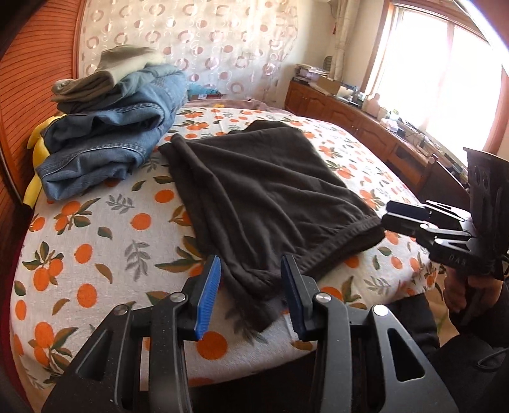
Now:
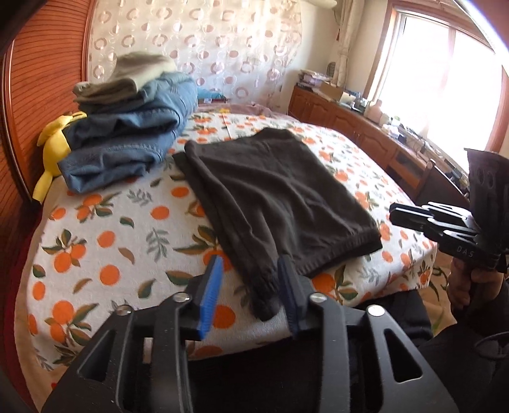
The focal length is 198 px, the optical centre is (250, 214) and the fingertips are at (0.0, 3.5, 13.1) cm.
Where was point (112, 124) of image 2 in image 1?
[90, 123]
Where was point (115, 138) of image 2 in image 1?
[93, 138]
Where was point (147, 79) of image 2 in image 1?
[128, 72]
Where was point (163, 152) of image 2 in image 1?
[146, 151]
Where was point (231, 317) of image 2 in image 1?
[222, 346]
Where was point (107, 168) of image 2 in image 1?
[84, 172]
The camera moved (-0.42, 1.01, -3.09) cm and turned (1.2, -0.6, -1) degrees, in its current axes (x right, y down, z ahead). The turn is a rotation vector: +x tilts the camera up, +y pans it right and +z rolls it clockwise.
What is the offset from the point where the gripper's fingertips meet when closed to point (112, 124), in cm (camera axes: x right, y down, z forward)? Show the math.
Match in image 1: (90, 123)
Lens distortion: too large to triangulate
Depth ≈ 18.1 cm
Right of the camera ≈ -17.1 cm
Down from the camera ≈ -11.2 cm
From the fingertips = (right, down, depth) - fingertips = (-17.1, -11.2, 18.1) - (0.0, 3.5, 13.1) = (-17.1, -14.7, 5.0) cm
If I closed now, would that point be between the fingertips? no
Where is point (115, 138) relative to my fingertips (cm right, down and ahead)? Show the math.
Match in image 1: (93, 138)
Lens distortion: too large to triangulate
Depth ≈ 20.0 cm
Right of the camera ≈ -17.7 cm
Down from the camera ≈ -10.1 cm
From the fingertips = (right, down, depth) - fingertips = (-17.7, -10.1, 20.0) - (0.0, 3.5, 13.1) = (-17.7, -13.6, 6.9) cm
If I closed now, would that point be between the fingertips? no
